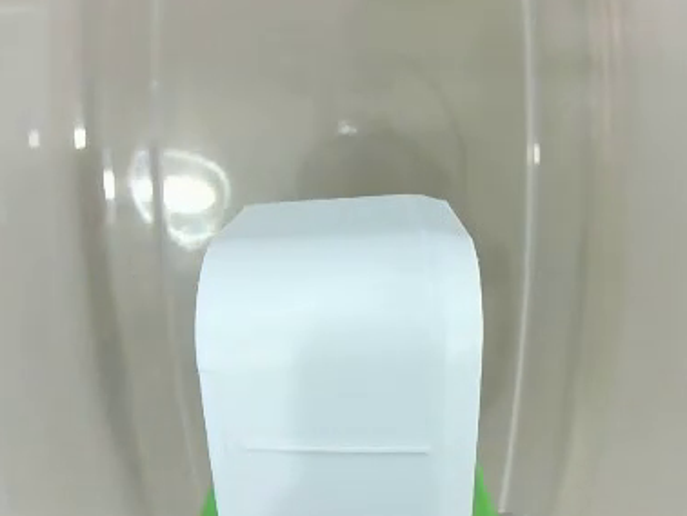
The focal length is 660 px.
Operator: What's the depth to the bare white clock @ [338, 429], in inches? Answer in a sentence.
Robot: The distance from the camera to the bare white clock @ [338, 429] is 3.9 in.
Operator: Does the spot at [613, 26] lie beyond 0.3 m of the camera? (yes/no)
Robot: No.
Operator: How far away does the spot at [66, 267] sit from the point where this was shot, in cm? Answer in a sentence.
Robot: The z-distance from the camera to the spot at [66, 267] is 20.8 cm.
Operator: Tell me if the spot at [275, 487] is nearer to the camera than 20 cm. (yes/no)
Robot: Yes.
